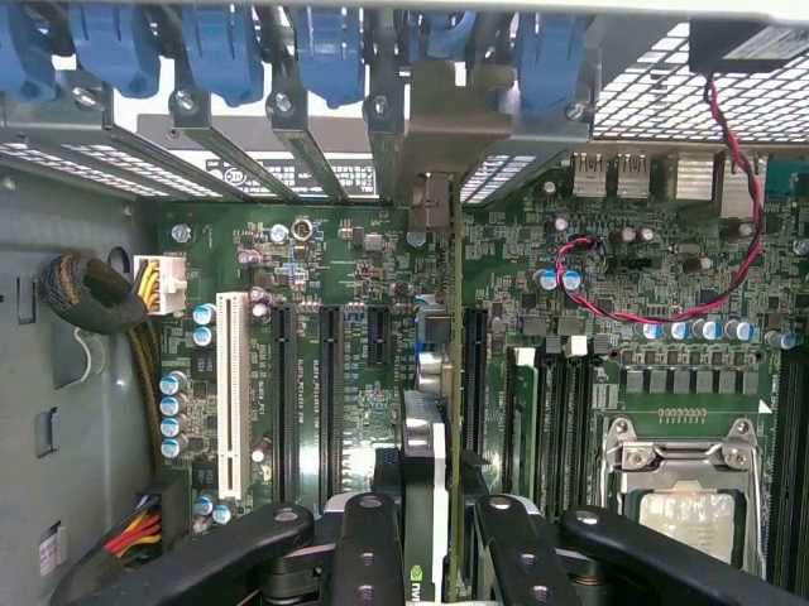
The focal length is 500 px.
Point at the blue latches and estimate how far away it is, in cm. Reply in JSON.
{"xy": [330, 51], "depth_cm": 8.9}
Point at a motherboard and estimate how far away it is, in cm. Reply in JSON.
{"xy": [316, 253], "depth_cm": 21.4}
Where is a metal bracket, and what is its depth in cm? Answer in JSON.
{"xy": [430, 139], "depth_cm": 10.7}
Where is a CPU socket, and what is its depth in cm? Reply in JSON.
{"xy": [688, 499], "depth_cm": 21.8}
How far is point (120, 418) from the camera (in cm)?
19.8
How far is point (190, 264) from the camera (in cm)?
21.3
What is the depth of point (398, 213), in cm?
21.4
